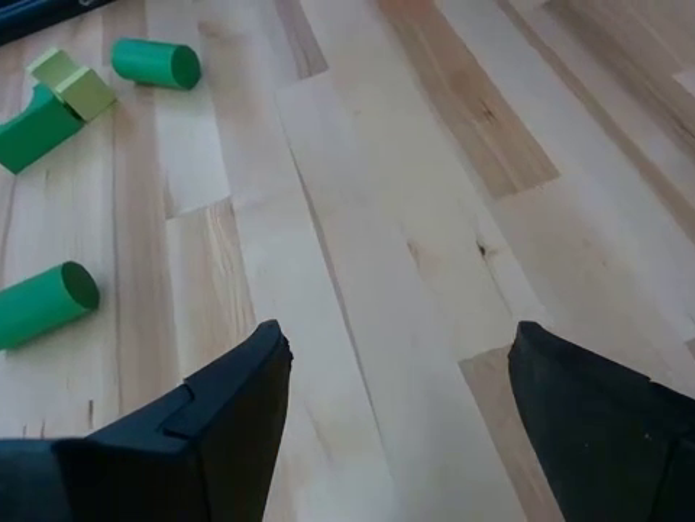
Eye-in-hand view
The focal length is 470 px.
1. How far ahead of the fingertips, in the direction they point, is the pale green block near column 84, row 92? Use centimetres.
26.9 centimetres or so.
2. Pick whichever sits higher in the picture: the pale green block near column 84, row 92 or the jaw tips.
In the picture, the pale green block near column 84, row 92 appears higher than the jaw tips.
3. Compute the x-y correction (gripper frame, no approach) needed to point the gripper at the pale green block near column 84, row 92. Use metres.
The gripper should go 0.211 metres left and 0.059 metres up.
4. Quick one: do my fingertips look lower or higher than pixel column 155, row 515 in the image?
The fingertips are higher in the image.
